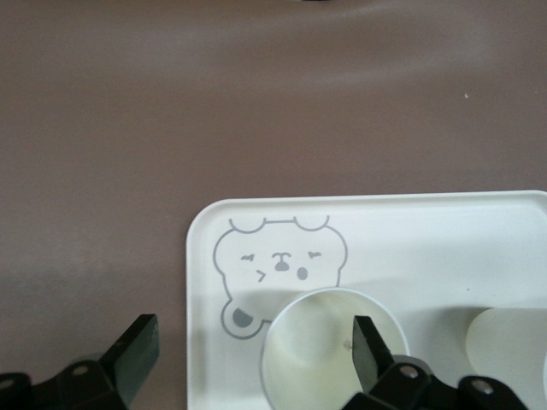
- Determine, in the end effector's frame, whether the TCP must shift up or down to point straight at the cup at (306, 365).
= down
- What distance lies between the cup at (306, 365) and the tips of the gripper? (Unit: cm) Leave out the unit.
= 9.7
